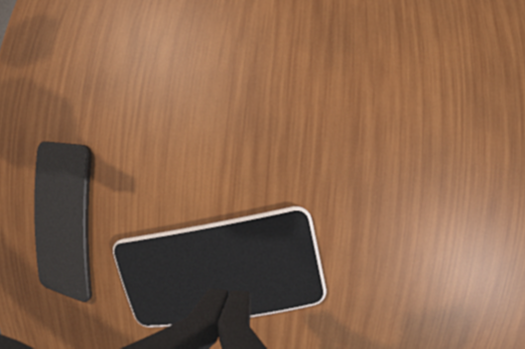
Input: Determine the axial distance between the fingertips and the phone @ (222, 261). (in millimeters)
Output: Roughly 83 mm ahead of the tips.
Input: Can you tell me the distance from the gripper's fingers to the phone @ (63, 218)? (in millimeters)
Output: It measures 186 mm.
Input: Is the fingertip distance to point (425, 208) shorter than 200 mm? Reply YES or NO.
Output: YES
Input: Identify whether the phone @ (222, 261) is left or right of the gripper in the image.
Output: That's left.
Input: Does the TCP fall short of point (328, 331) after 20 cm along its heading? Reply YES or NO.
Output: NO
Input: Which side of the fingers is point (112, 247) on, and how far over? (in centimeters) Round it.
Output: Just about 12 cm to the left.
